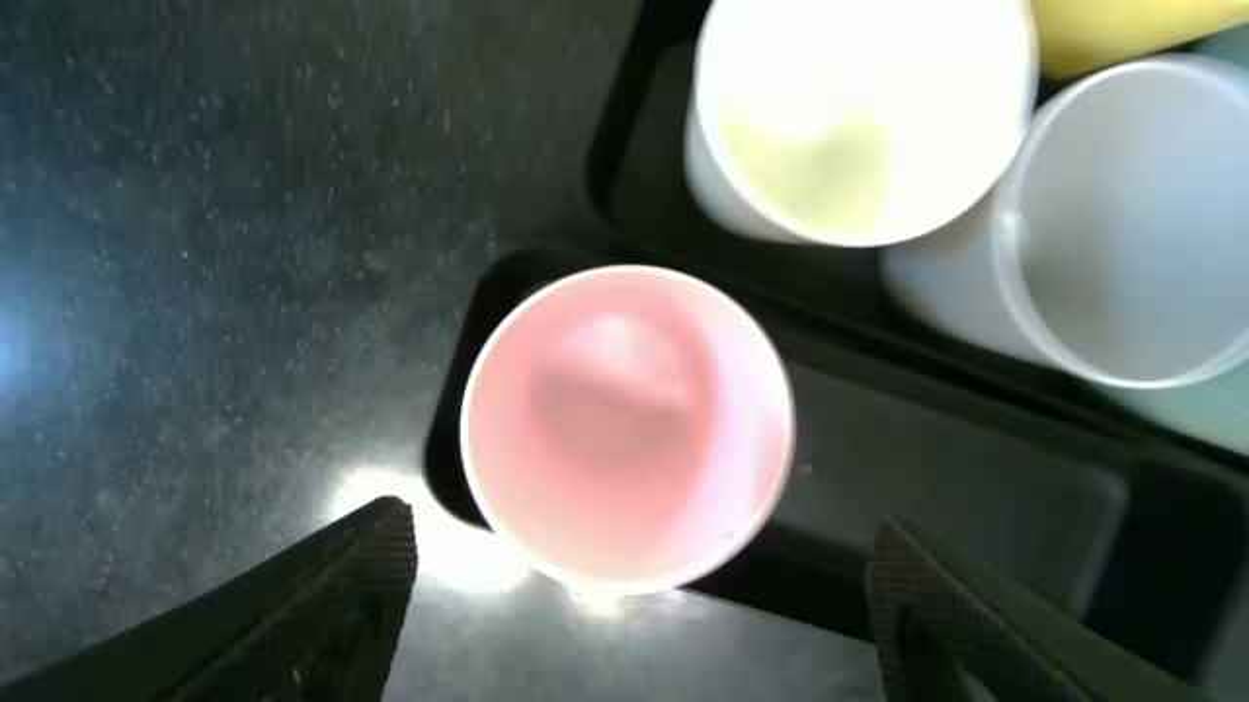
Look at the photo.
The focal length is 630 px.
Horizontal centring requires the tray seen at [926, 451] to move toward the left.
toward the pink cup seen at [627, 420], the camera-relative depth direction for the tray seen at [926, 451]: closer
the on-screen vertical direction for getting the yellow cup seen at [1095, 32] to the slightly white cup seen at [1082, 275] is down
